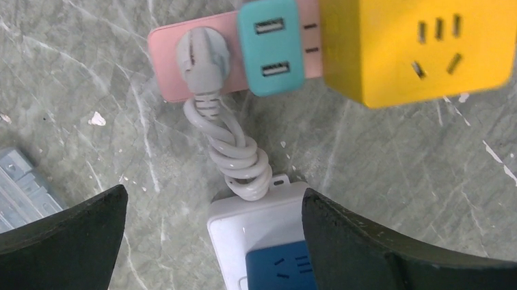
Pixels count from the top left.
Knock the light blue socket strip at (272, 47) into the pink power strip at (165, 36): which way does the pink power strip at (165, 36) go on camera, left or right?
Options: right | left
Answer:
left
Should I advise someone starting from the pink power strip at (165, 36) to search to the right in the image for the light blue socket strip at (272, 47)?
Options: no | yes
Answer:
yes
